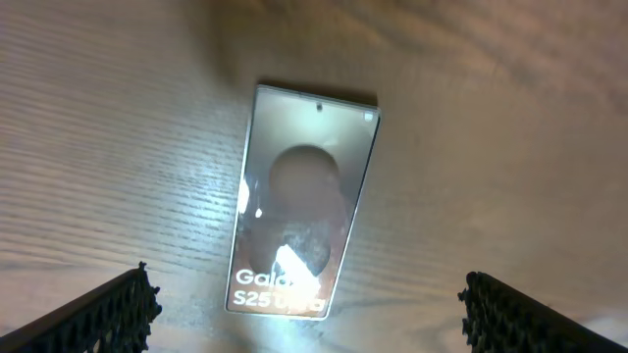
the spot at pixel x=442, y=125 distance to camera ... 21.2 cm
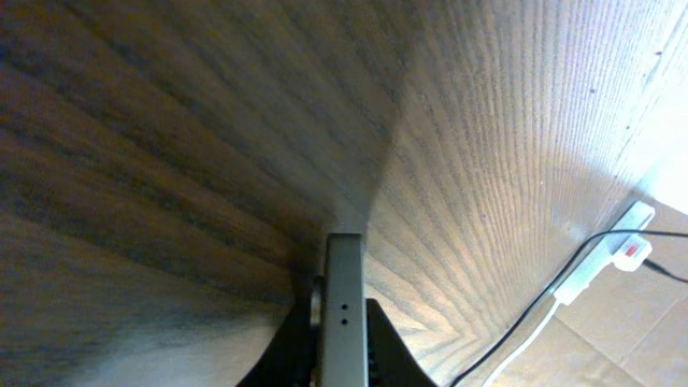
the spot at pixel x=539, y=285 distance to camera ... 42.0 cm
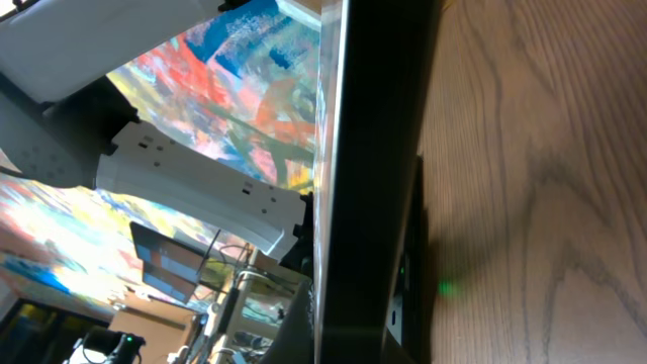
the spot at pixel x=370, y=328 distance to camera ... 5.6 cm
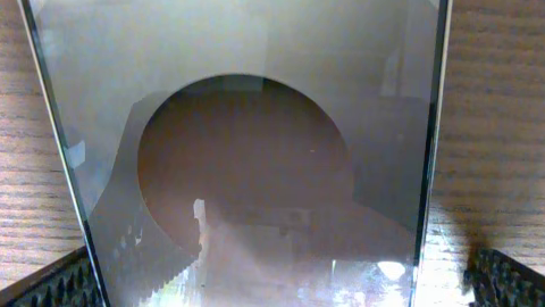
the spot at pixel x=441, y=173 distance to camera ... 8.3 cm
